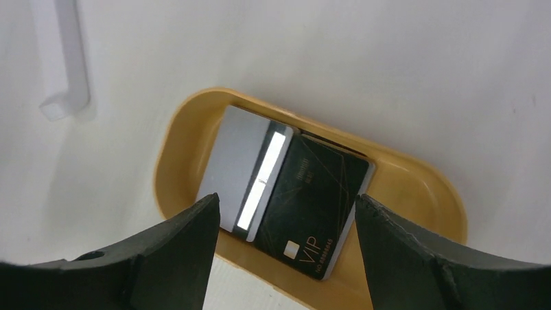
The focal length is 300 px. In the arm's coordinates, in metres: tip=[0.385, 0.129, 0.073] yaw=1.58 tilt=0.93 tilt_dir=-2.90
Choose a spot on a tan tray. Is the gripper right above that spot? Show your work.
Tan tray: pixel (411, 188)
Where the gripper would land: (309, 191)
Offset right in the picture: about 0.064 m
Offset up in the picture: about 0.002 m
Picture right, in the arm's axes = (cos(yaw), sin(yaw)) = (cos(1.58), sin(1.58)) = (-0.009, 1.000)
Picture up, in the arm's axes = (-sin(yaw), cos(yaw)) = (-1.000, -0.009)
Move = offset right * picture right + offset up * picture up = 0.064 * (-0.009, 1.000) + 0.002 * (-1.000, -0.009) = (-0.003, 0.064) m
Target = tip + move = (0.385, 0.129) + (-0.003, 0.064) = (0.382, 0.193) m
Length of the move = sqrt((-0.003)^2 + 0.064^2) = 0.064 m
Lined up (within 0.02 m)? 0.064 >= 0.02, so no
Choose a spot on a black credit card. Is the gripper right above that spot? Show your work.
Black credit card: pixel (324, 173)
Where the gripper would land: (309, 191)
Offset right in the picture: about 0.010 m
Offset up in the picture: about 0.013 m
Picture right, in the arm's axes = (cos(yaw), sin(yaw)) = (cos(1.58), sin(1.58)) = (-0.009, 1.000)
Picture up, in the arm's axes = (-sin(yaw), cos(yaw)) = (-1.000, -0.009)
Move = offset right * picture right + offset up * picture up = 0.010 * (-0.009, 1.000) + 0.013 * (-1.000, -0.009) = (-0.013, 0.010) m
Target = tip + move = (0.385, 0.129) + (-0.013, 0.010) = (0.372, 0.139) m
Length of the move = sqrt((-0.013)^2 + 0.010^2) = 0.016 m
Lined up (within 0.02 m)? 0.016 < 0.02, so yes
